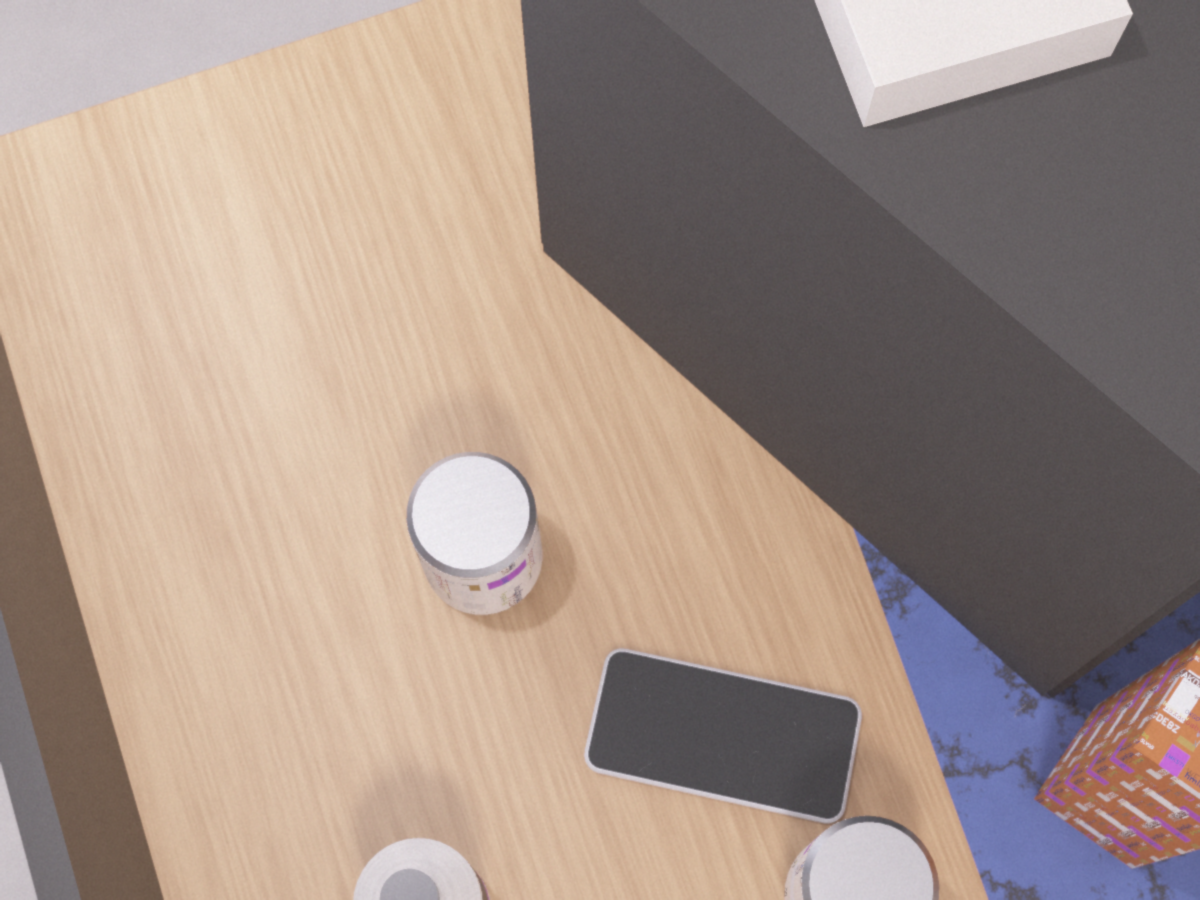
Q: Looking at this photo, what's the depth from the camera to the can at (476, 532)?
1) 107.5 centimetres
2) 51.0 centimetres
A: 1)
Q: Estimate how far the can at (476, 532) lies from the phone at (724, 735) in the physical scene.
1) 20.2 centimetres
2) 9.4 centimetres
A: 1)
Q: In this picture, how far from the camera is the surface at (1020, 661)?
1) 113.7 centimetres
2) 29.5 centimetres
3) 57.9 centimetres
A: 1)
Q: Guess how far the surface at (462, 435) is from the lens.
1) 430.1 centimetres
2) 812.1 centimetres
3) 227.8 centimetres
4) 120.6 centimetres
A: 4)
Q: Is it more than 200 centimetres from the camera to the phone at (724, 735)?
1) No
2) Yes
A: 1)
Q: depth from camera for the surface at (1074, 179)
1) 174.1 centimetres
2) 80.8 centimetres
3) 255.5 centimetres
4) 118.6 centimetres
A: 2)
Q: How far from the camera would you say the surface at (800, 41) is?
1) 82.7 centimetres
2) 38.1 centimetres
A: 1)
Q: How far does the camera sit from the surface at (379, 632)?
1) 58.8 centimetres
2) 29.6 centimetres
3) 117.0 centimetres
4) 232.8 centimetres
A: 3)
